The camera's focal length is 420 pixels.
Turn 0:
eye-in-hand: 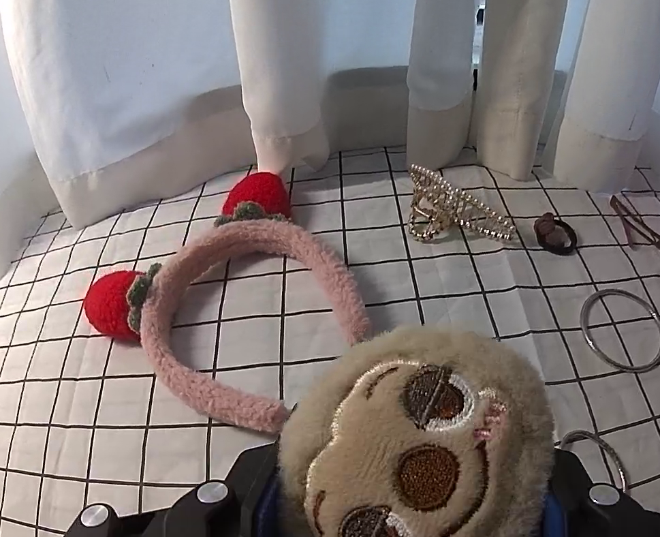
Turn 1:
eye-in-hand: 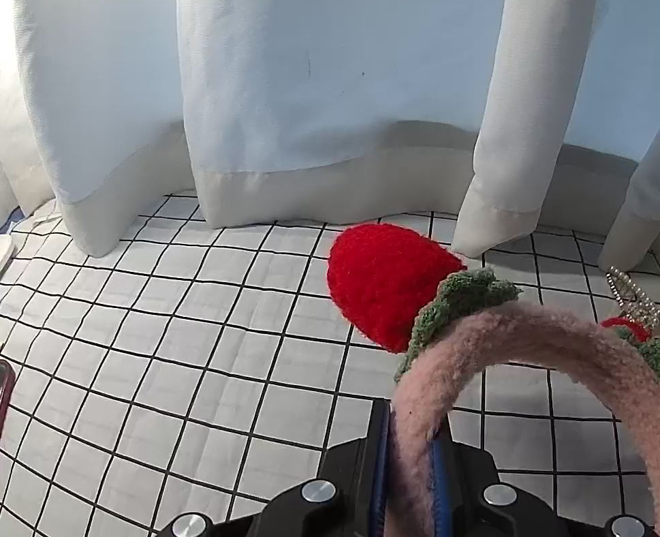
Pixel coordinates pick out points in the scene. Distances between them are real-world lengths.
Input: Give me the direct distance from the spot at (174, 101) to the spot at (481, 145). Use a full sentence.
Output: Between the spot at (174, 101) and the spot at (481, 145), the distance is 28.9 cm.
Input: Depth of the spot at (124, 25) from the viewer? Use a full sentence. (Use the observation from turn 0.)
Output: From where the picture was taken, the spot at (124, 25) is about 27.7 cm away.
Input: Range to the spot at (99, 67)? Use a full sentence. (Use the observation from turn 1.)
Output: The spot at (99, 67) has a depth from the camera of 28.7 cm.
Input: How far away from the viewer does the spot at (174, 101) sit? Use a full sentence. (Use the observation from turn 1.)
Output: The image puts the spot at (174, 101) at a depth of 36.7 cm.
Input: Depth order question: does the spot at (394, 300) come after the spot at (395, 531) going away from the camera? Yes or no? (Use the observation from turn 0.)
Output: yes
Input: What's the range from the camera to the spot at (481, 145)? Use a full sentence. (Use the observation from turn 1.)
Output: The camera is separated from the spot at (481, 145) by 25.9 cm.
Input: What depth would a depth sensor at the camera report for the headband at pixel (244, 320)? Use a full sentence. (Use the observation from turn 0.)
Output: The z-distance from the camera to the headband at pixel (244, 320) is 28.9 cm.
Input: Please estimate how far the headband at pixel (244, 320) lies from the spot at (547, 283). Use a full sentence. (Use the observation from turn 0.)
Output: Between the headband at pixel (244, 320) and the spot at (547, 283), the distance is 22.2 cm.
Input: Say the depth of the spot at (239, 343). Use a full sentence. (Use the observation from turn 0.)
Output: The distance from the camera to the spot at (239, 343) is 27.6 cm.
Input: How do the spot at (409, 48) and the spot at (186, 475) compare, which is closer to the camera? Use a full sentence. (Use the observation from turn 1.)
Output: Of the spot at (409, 48) and the spot at (186, 475), the camera is closer to the spot at (186, 475).
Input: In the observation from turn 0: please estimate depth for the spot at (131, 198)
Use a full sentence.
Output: From where the picture was taken, the spot at (131, 198) is about 39.7 cm away.
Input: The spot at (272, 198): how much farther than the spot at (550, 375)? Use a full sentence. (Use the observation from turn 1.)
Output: Compared with the spot at (550, 375), the spot at (272, 198) is farther from the lens by 10.7 cm.
